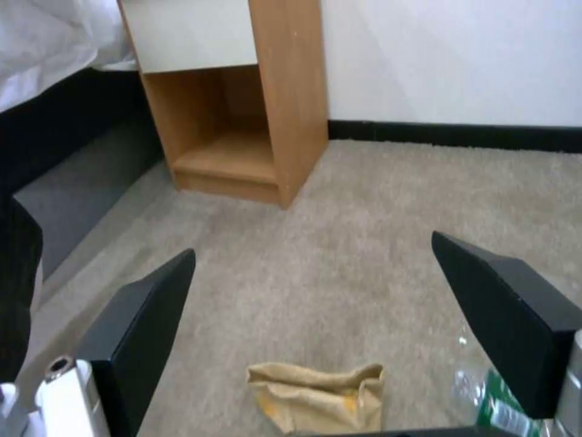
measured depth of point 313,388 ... 0.415 metres
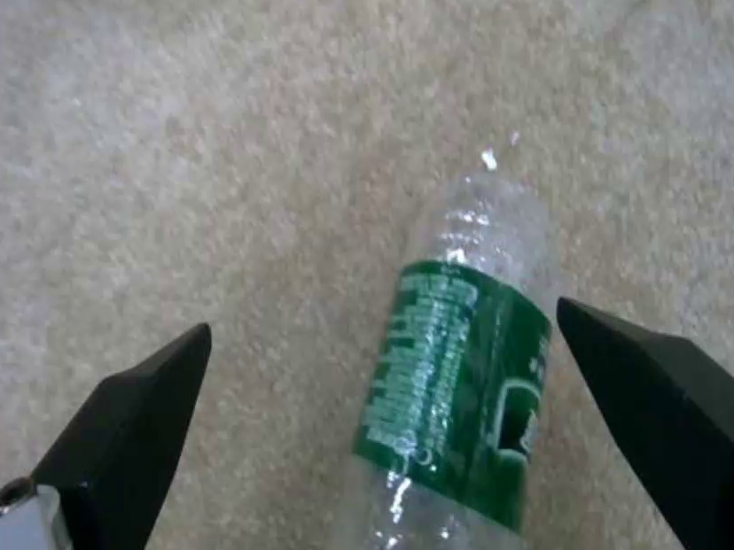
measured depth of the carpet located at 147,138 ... 0.225 metres
